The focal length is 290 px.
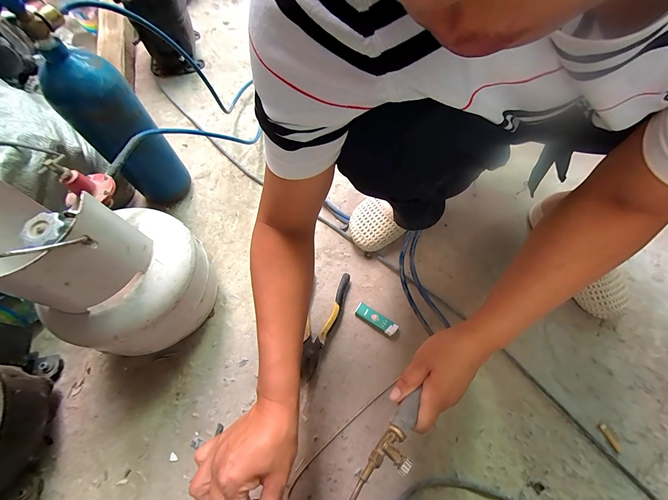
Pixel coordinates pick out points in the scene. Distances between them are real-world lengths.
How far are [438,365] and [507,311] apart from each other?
9.4 cm

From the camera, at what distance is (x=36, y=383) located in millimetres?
418

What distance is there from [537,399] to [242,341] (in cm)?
51.2

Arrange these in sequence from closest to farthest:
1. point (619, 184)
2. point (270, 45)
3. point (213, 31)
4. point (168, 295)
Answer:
point (270, 45), point (619, 184), point (168, 295), point (213, 31)

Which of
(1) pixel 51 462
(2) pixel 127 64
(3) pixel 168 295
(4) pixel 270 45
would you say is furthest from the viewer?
(2) pixel 127 64

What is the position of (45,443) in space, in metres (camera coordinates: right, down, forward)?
(-0.432, 0.290, 0.429)

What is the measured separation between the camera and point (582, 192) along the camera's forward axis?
0.307m

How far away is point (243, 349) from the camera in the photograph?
0.497 meters

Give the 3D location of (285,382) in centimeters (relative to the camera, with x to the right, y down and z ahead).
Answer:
(-5.3, 14.6, 31.4)

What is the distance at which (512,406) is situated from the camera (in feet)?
1.564

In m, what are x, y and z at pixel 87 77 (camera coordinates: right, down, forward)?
(-0.342, -0.239, 0.396)

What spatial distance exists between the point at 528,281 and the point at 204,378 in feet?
1.596

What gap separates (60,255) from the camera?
0.272 metres

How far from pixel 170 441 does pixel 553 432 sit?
23.81 inches

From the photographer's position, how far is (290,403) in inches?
12.19

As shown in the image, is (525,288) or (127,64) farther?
(127,64)

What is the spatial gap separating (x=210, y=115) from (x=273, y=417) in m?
0.757

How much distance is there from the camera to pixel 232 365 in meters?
0.483

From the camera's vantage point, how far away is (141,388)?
470 mm

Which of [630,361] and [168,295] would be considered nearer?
[168,295]

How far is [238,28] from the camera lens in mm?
903

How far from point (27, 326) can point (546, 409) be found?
34.61 inches

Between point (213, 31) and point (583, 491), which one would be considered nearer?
point (583, 491)
